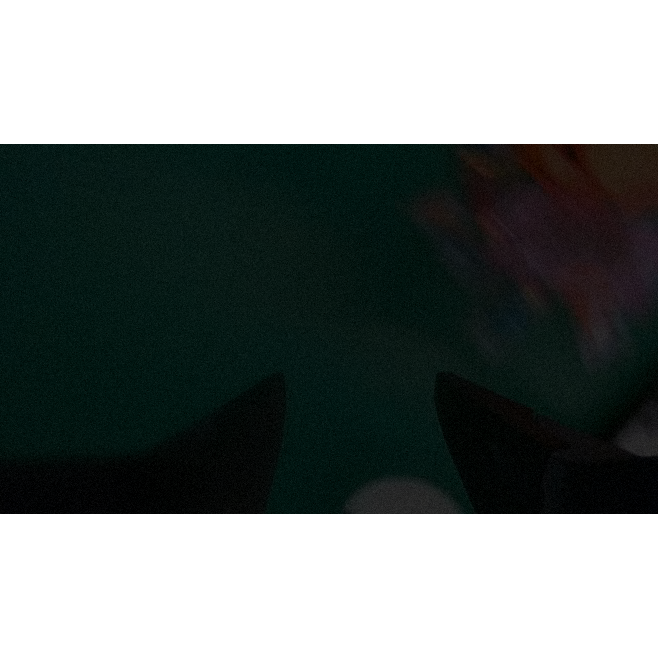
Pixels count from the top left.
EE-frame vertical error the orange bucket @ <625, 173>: Up 7.5 cm.
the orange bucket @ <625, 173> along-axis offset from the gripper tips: 13.7 cm.
